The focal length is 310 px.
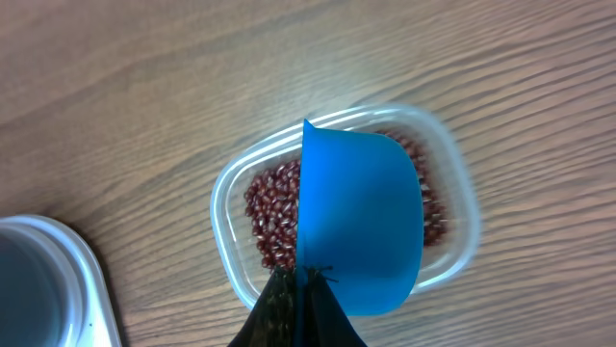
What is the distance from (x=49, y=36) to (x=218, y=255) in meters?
0.273

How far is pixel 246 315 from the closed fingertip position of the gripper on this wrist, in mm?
210

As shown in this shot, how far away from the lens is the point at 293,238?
22.4 cm

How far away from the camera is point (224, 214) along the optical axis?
0.206m

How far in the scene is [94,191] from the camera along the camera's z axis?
0.297m

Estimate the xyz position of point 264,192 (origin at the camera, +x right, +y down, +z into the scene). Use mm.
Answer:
(-30, 15, 230)

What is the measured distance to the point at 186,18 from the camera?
0.935 feet

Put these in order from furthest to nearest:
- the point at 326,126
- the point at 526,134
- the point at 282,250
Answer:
1. the point at 526,134
2. the point at 282,250
3. the point at 326,126

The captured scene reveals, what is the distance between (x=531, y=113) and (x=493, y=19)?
0.081m

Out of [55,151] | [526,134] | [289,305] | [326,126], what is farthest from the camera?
[55,151]

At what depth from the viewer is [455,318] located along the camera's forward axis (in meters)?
0.252

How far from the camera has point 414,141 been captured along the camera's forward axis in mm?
211

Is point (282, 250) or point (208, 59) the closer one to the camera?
point (282, 250)

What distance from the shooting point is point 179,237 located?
28.5 centimetres

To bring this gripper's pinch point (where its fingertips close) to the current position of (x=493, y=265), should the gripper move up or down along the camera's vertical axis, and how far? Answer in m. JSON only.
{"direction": "down", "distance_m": 0.040}

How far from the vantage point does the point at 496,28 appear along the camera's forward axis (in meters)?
0.249

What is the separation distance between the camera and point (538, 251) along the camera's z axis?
244mm

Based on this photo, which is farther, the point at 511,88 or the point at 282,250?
the point at 511,88

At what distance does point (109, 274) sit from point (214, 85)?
0.671 ft

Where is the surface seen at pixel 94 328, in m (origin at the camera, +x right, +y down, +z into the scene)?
(-0.185, 0.137, 0.272)

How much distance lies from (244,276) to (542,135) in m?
0.250

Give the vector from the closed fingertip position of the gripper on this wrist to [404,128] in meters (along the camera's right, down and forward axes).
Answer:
(0.066, -0.063, 0.110)

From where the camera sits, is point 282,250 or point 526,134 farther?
point 526,134

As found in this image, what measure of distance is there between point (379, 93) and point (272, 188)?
4.74 inches

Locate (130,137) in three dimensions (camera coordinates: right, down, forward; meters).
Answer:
(-0.165, -0.033, 0.292)

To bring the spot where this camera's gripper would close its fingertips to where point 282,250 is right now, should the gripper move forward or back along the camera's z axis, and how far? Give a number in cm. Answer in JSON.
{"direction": "forward", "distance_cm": 13.1}

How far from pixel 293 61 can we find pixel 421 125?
13.3 centimetres
